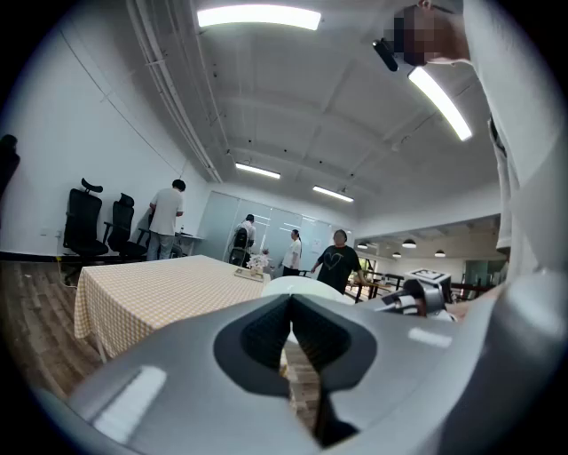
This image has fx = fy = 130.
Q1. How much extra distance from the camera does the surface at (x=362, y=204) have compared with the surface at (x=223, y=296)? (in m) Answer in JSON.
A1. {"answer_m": 3.98}

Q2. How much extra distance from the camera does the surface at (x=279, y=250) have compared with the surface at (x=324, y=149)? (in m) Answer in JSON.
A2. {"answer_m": 0.98}

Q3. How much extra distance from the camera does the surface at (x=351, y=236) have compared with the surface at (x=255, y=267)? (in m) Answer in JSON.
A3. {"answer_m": 3.31}

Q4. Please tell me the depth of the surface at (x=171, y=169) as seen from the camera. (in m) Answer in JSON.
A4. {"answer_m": 2.25}

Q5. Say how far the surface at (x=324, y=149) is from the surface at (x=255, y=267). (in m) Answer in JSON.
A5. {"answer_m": 3.19}

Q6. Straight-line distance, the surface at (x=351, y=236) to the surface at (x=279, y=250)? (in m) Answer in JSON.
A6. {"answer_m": 2.67}

